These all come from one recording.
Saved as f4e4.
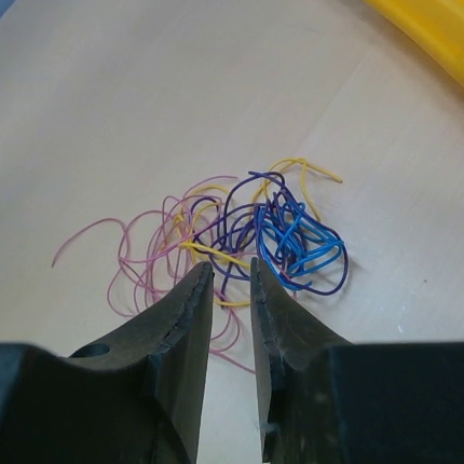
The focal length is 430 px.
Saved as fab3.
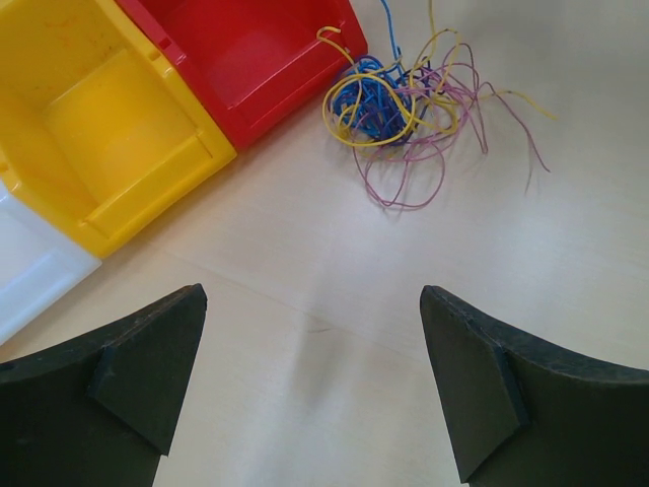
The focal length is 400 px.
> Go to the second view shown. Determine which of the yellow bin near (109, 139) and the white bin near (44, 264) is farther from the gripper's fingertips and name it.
yellow bin
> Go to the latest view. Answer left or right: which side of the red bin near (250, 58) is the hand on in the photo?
right
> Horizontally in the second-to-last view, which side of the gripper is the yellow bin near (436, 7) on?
right
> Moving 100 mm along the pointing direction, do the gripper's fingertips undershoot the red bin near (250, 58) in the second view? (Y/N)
Y.
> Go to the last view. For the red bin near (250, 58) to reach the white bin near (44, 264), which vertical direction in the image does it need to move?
down
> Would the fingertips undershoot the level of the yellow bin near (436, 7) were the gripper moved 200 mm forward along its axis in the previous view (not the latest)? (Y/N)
N.
